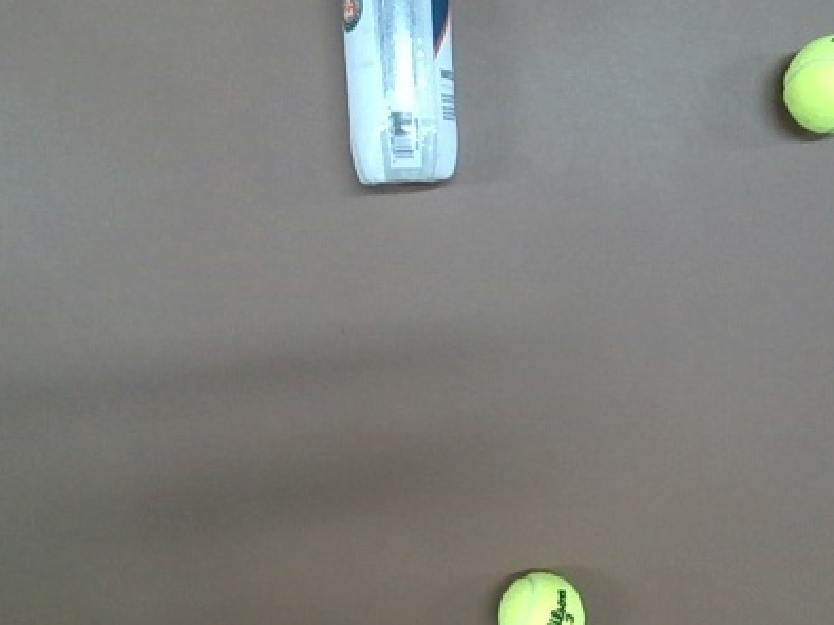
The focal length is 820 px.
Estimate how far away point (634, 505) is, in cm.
66.5
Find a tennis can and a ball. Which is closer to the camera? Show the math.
Tennis can: at (395, 9), depth: about 53.6 cm
Ball: at (541, 617), depth: about 62.6 cm
Depths: 53.6 < 62.6
Closer: tennis can
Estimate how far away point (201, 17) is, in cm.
60.0
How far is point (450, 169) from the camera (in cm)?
58.2
